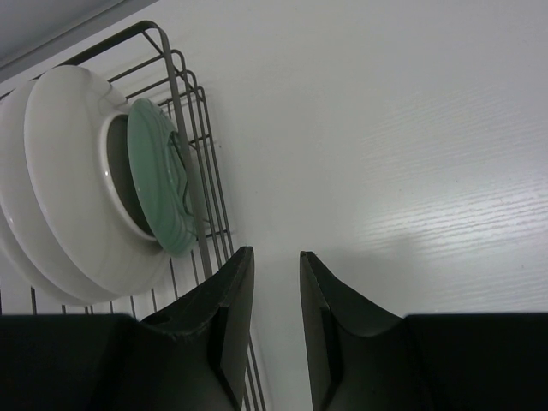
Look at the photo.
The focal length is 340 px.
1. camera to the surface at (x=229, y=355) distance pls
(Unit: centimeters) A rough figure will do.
I'd say 8 cm.
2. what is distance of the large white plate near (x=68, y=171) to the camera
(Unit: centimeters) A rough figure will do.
Close to 22 cm.
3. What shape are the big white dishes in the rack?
They are round.
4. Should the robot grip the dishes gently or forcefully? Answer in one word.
Gently
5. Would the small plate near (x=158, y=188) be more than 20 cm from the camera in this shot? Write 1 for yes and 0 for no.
1
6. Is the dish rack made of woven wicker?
No, it's made of wire.
